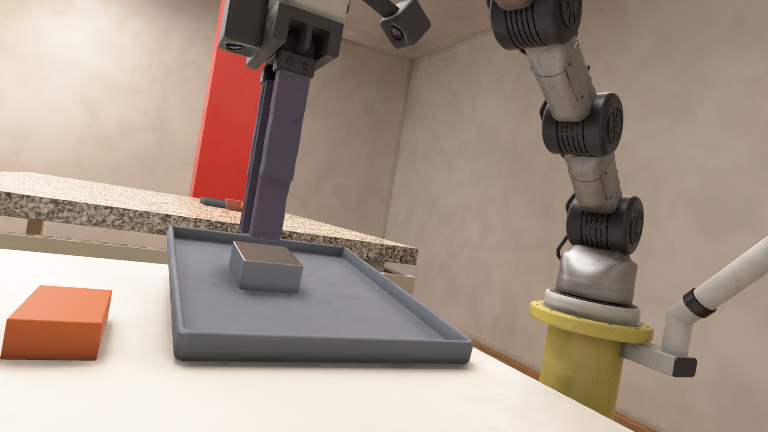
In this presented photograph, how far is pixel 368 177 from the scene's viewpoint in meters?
6.13

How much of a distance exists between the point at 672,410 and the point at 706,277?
77.9 cm

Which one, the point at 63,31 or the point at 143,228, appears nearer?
the point at 143,228

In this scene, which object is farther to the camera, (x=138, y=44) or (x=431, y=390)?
(x=138, y=44)

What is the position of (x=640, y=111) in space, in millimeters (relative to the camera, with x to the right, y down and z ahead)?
(1701, -693, 3230)

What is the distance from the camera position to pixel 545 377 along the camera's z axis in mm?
737

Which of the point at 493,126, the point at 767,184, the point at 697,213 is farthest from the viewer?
the point at 493,126

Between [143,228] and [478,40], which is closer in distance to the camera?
[143,228]

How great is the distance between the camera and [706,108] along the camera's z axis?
284.4cm

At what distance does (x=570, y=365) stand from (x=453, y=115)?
4762 millimetres

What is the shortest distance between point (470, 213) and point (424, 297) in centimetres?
111.1

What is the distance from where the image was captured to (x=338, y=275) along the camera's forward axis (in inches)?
39.80

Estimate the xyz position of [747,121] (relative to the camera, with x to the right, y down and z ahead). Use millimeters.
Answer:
(1968, -512, 2636)

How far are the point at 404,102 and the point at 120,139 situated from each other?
129.84 inches

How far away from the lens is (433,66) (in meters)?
5.81

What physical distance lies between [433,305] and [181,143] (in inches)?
124.33

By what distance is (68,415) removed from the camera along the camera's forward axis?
38.1 cm

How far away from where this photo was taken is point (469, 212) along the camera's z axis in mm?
4745

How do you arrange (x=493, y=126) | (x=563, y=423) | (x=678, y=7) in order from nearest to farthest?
(x=563, y=423)
(x=678, y=7)
(x=493, y=126)

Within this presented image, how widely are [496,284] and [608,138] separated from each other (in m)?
3.77

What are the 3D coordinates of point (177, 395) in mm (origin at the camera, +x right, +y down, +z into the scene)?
(-190, 165, 449)

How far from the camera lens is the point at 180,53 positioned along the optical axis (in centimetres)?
509.3

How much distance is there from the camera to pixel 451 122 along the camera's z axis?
5274 millimetres
